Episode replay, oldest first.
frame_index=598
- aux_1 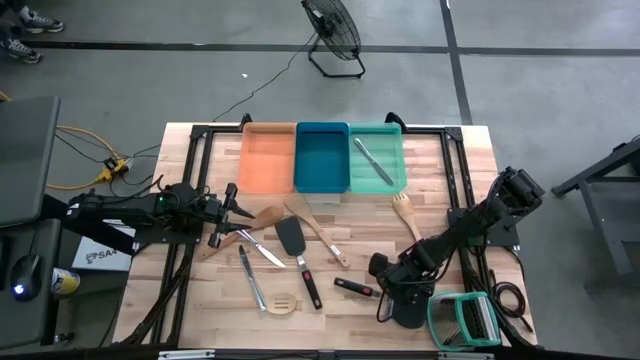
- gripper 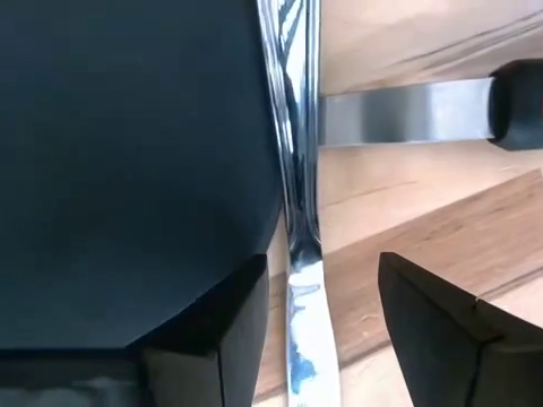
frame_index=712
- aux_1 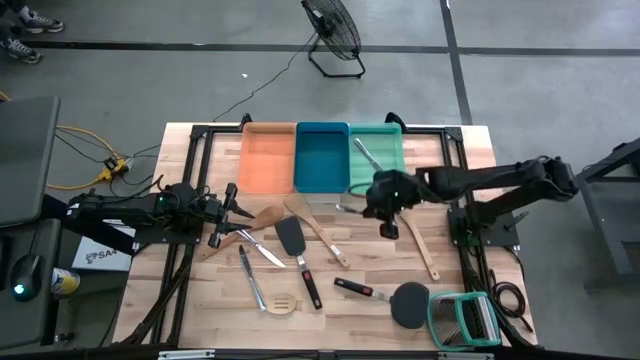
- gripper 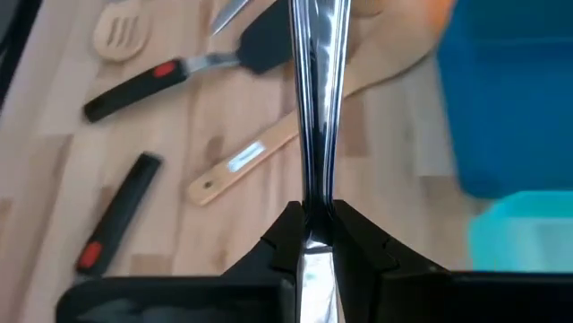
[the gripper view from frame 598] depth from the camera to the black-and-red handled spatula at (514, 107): 10 centimeters.
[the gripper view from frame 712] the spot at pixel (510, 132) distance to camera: 28 centimeters.
